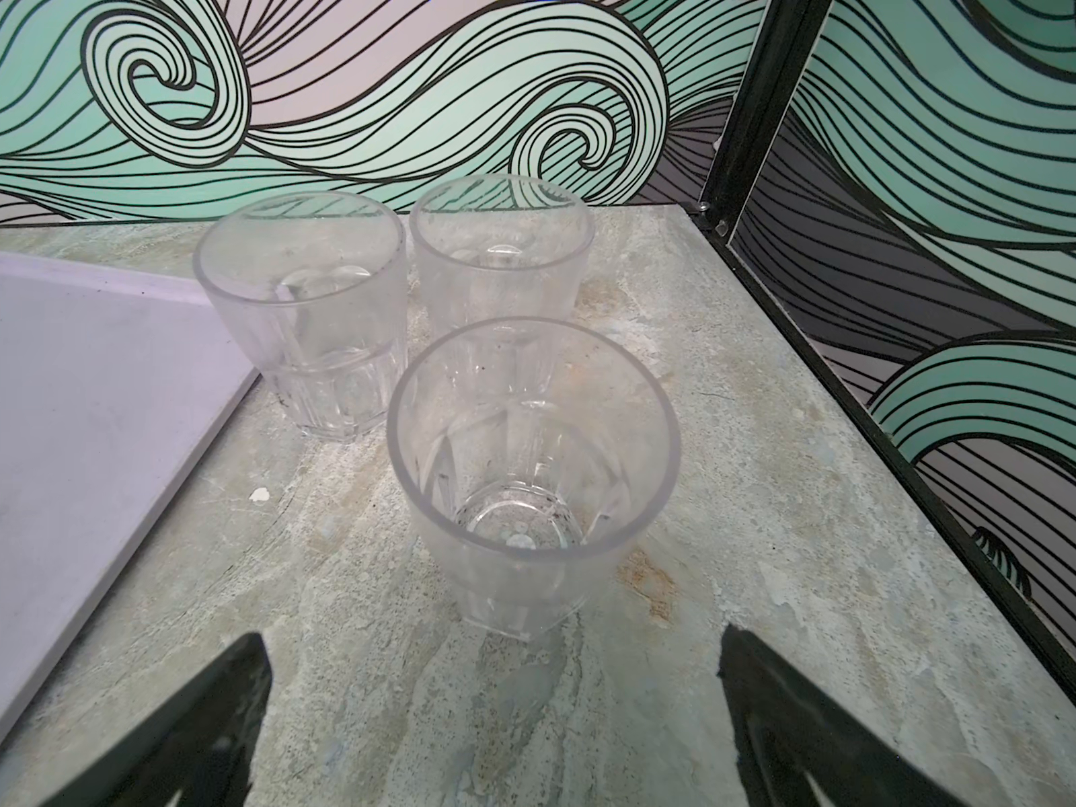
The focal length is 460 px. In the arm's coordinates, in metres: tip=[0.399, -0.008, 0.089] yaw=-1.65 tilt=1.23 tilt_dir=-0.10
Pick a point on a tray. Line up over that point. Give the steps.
Tray: at (37, 388)
Spot straight below the gripper: (472, 736)
Error right in the image ≈ -0.244 m
Error up in the image ≈ 0.152 m
Image right, in the arm's axes = (cos(yaw), sin(yaw)) = (cos(-1.65), sin(-1.65)) = (-0.079, -0.997)
Image up, in the arm's axes = (-sin(yaw), cos(yaw)) = (0.997, -0.079)
Move = error right × image right + error up × image up = -0.244 × (-0.079, -0.997) + 0.152 × (0.997, -0.079) = (0.171, 0.231) m
New position = tip + move = (0.399, -0.008) + (0.171, 0.231) = (0.570, 0.223) m
Length of the move = √(0.171² + 0.231²) = 0.287 m
Already lined up (within 0.02 m)? 0.287 ≥ 0.02, so no
